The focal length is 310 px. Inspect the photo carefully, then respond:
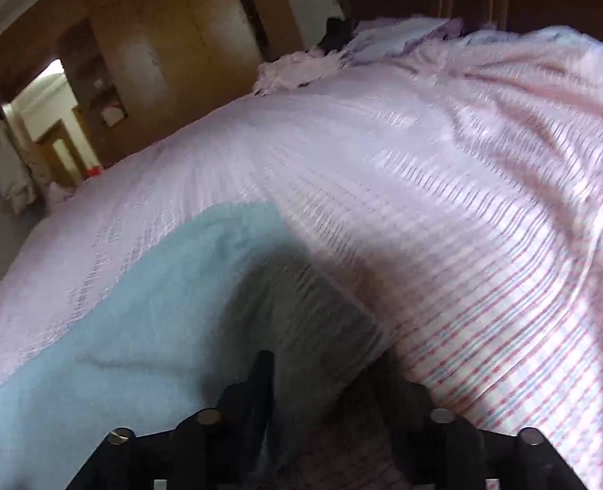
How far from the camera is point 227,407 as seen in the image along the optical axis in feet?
0.265

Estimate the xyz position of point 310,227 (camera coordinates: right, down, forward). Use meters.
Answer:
(0.007, -0.015, 0.264)

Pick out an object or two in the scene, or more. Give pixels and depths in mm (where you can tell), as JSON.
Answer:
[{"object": "bed", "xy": [502, 268]}, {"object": "pants", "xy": [103, 344]}, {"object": "wooden wardrobe", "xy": [153, 43], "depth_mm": 2324}]

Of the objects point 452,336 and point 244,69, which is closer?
point 452,336

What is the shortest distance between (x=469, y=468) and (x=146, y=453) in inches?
3.32

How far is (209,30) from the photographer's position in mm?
2452

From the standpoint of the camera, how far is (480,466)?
0.157 ft

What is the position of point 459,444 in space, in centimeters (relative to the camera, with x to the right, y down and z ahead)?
(3.8, 4.8, 5.7)

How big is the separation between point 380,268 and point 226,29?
329.7cm

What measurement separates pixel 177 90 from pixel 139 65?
530 mm

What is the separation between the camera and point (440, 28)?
85.3 centimetres

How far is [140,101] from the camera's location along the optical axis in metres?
2.575

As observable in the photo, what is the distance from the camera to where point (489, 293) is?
15.2 cm

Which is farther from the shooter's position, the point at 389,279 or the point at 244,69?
the point at 244,69

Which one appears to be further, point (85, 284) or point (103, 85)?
point (103, 85)

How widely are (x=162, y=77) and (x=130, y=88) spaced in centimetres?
34.4

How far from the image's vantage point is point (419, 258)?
19.3 cm

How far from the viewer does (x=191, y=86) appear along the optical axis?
266.6 centimetres
